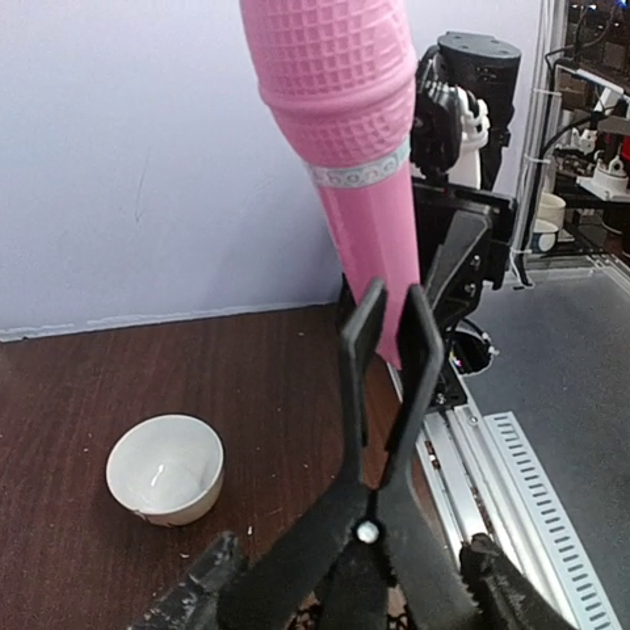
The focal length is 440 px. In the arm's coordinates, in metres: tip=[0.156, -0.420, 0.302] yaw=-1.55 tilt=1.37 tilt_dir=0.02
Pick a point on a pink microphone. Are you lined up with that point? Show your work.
Pink microphone: at (332, 59)
Spot straight below the gripper: (353, 557)
Offset right in the image ~ -0.001 m
Offset up in the image ~ 0.065 m
Image right, in the arm's axes = (cos(yaw), sin(yaw)) = (cos(-1.55), sin(-1.55)) = (0.021, -1.000)
Image up, in the arm's axes = (-sin(yaw), cos(yaw)) = (1.000, 0.021)
Move = offset right * image right + offset up * image up = -0.001 * (0.021, -1.000) + 0.065 * (1.000, 0.021) = (0.065, 0.002) m
Target = tip + move = (0.156, -0.420) + (0.065, 0.002) = (0.221, -0.418) m
Length of the move = sqrt(0.065**2 + 0.002**2) = 0.065 m
Lined up (within 0.02 m)? 0.065 >= 0.02, so no
